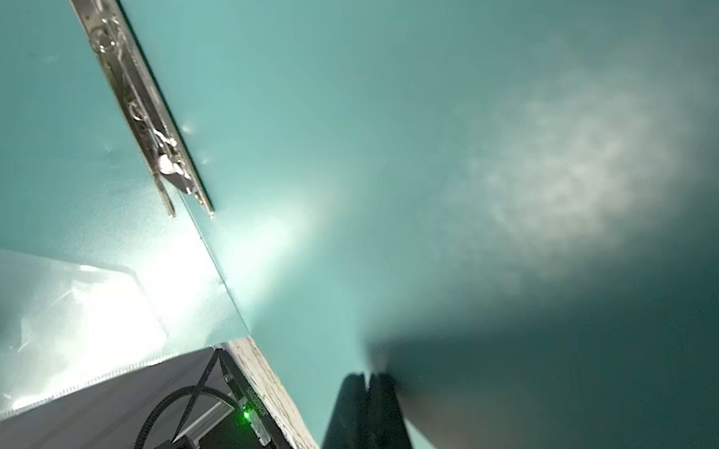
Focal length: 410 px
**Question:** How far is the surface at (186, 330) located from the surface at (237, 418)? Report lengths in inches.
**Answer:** They're about 11.0 in apart.

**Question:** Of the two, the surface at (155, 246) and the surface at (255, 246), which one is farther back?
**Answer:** The surface at (155, 246) is deeper.

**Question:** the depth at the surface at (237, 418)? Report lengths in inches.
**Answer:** Estimated at 18.3 in.

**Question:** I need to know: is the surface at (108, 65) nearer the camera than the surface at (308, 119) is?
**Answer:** no

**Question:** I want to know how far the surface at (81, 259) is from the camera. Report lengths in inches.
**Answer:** About 7.4 in from the camera.

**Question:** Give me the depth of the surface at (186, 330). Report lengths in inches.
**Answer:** About 8.8 in from the camera.

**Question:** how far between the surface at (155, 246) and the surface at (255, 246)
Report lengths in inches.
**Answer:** Somewhere around 3.3 in.

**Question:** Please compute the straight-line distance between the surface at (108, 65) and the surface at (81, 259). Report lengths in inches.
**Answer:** Close to 3.9 in.

